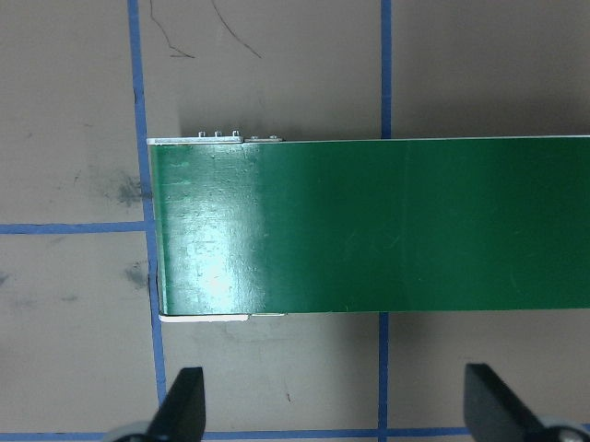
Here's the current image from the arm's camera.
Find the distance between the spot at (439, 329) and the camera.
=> 45.4 cm from the camera.
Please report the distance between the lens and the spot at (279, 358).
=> 46.0 cm.
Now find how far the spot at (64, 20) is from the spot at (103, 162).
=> Roughly 14.0 cm in a straight line.
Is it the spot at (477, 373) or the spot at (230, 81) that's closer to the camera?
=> That's the spot at (477, 373).
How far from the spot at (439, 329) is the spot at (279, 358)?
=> It comes to 17.4 cm.
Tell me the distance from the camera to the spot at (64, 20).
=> 41.2 cm.
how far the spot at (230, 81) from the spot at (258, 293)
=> ~20.8 cm
